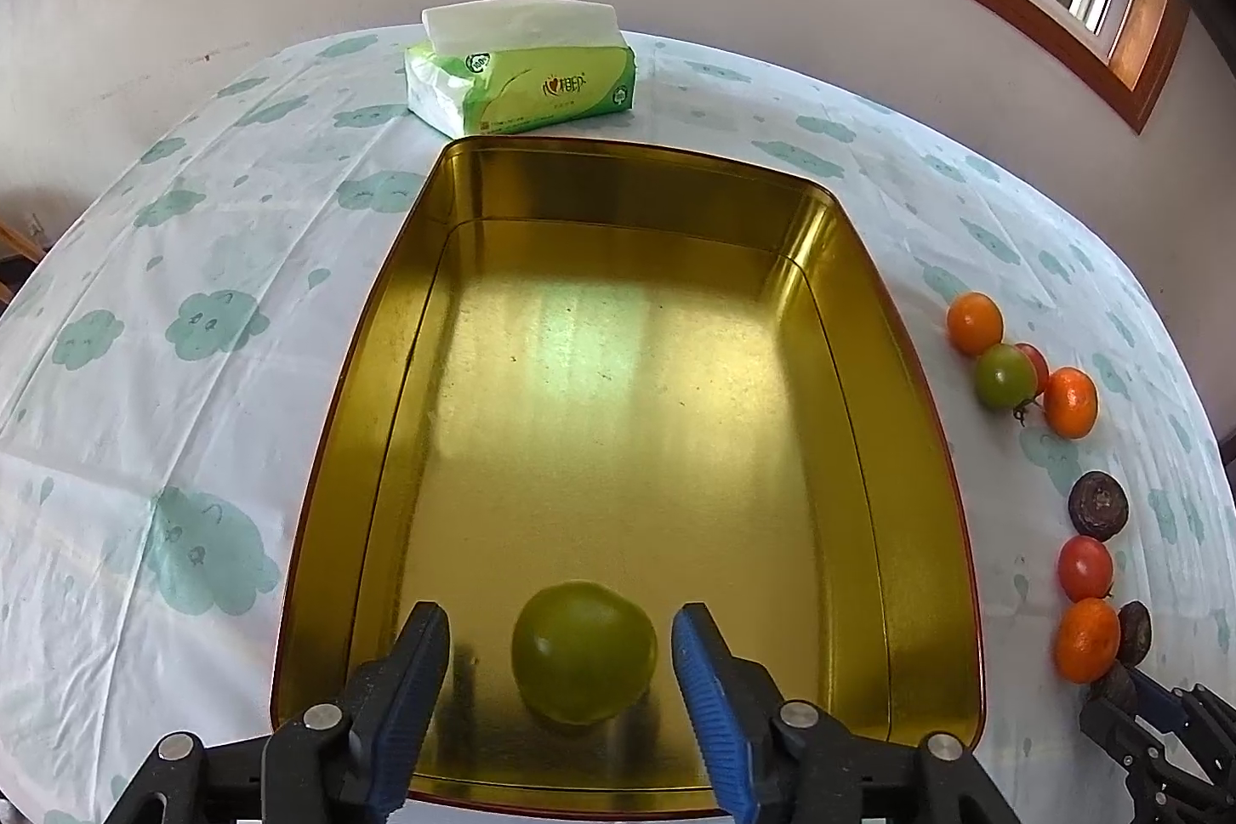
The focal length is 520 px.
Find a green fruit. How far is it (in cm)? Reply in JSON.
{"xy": [585, 648], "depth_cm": 11.7}
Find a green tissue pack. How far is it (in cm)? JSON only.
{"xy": [500, 65], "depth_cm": 23.3}
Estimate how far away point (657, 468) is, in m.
0.176
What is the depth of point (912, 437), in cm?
14.5
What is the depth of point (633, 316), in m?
0.206
